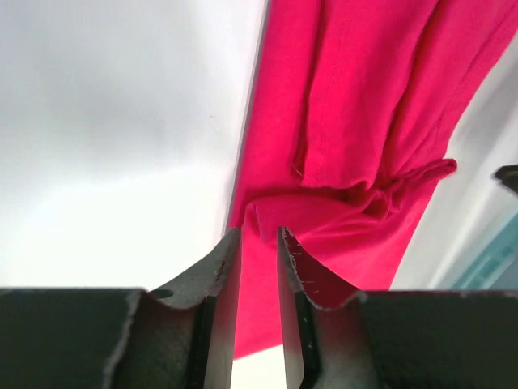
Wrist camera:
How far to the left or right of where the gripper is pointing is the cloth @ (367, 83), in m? 0.071 meters right, approximately.
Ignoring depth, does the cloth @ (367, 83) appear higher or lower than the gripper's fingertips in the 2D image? The cloth @ (367, 83) is higher in the 2D image.
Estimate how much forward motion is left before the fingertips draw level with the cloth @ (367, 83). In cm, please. 9.8 centimeters ahead.
